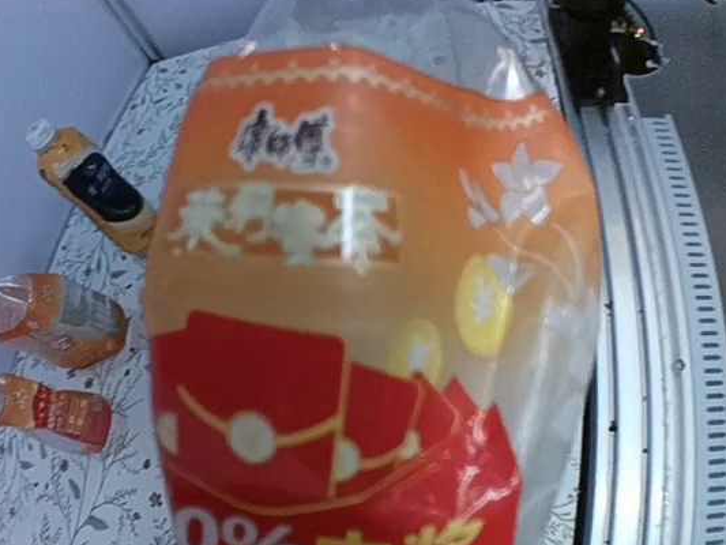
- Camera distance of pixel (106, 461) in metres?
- ~0.424 metres
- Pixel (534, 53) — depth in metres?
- ~0.527 metres
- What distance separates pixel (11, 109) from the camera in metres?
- ~0.534 metres
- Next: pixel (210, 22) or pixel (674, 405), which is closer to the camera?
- Pixel (674, 405)
